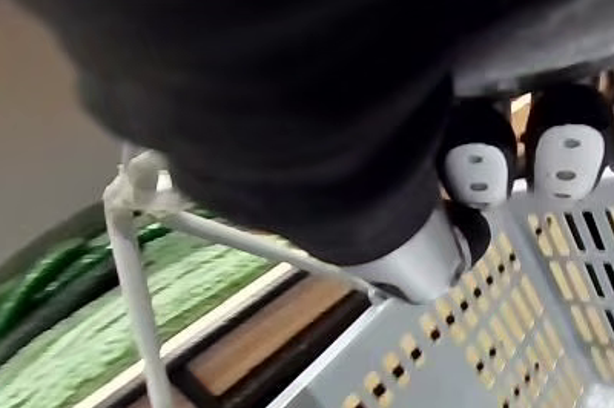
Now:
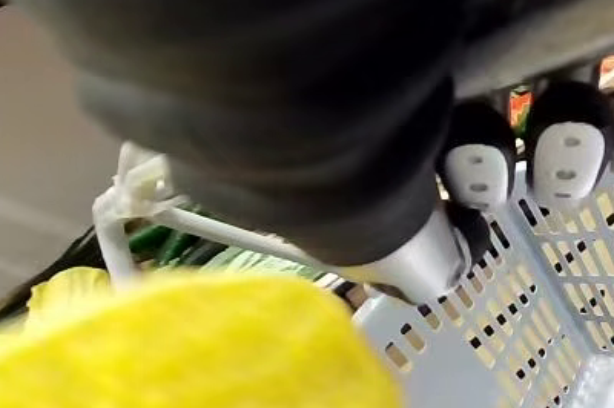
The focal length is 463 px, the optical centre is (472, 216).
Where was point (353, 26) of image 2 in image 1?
on the gripper
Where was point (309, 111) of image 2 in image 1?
on the gripper
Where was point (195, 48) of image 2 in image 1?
on the gripper
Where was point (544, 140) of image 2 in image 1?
on the gripper
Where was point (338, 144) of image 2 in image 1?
on the gripper
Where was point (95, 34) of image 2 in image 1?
on the gripper
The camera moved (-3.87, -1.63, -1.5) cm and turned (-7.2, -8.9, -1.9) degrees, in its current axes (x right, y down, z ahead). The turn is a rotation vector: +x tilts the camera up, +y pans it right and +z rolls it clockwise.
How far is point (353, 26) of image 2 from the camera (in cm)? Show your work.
Match in image 1: it moves with the camera, so can't triangulate
Depth by eye ≈ 5.3 cm
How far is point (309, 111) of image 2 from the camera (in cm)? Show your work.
Match in image 1: it moves with the camera, so can't triangulate
Depth by eye ≈ 5.7 cm
